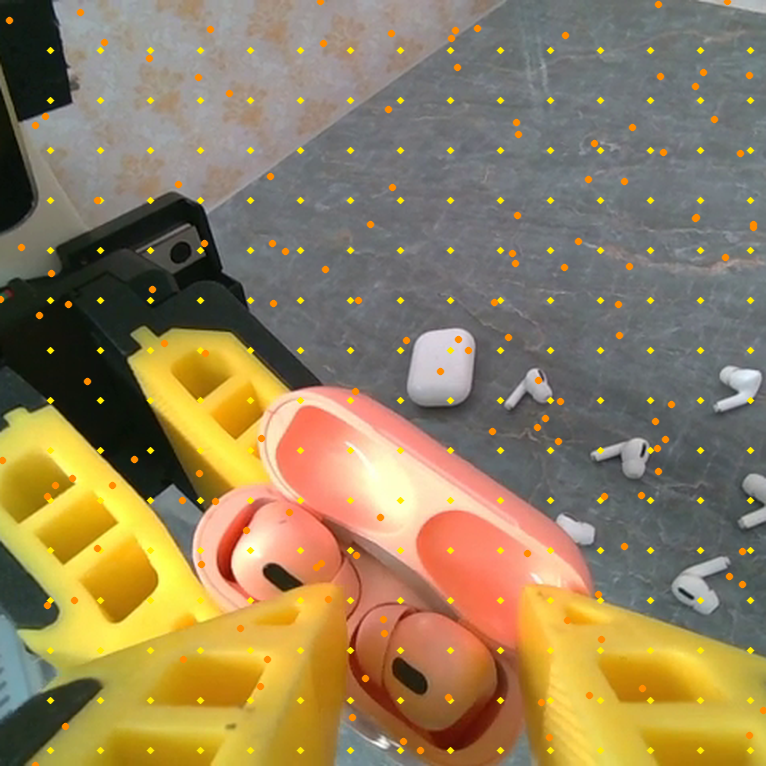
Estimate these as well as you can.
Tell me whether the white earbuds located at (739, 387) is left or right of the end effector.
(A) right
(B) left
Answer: A
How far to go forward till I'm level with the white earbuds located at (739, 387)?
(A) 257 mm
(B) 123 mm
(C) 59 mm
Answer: A
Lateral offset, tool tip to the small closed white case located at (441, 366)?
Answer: Right by 8 mm.
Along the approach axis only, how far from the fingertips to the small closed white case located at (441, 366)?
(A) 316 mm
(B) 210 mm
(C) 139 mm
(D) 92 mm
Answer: A
